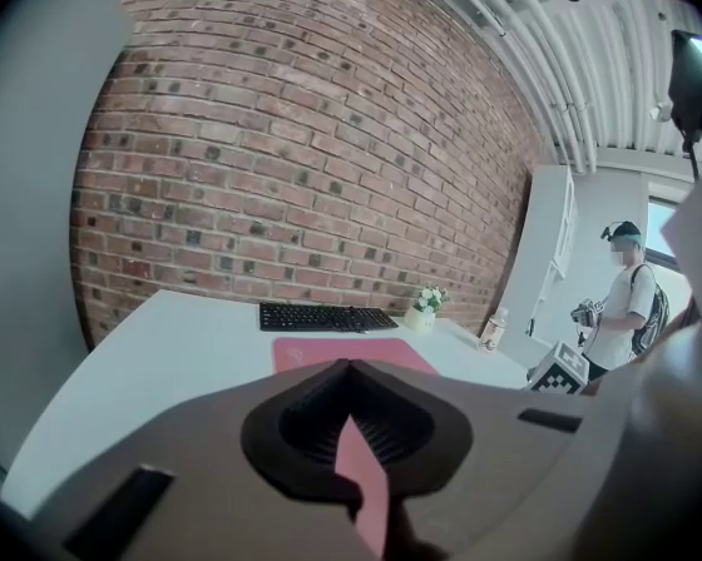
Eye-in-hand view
Question: Report the depth value at the spot at pixel <238, 323>. [centimeters]
Answer: 42.7 centimeters.

Question: Report the depth value at the spot at pixel <365, 271>. [centimeters]
Answer: 68.2 centimeters.

Question: Report the depth value at the spot at pixel <220, 248>. [centimeters]
Answer: 46.2 centimeters.

Question: Report the depth value at the spot at pixel <446, 349>. [centimeters]
Answer: 59.5 centimeters.

Question: Report the depth value at the spot at pixel <395, 413>. [centimeters]
Answer: 7.2 centimeters.

Question: Report the depth value at the spot at pixel <220, 170>. [centimeters]
Answer: 39.3 centimeters.

Question: Tell me the distance from the viewpoint to the spot at pixel <334, 343>. [centimeters]
Answer: 47.5 centimeters.

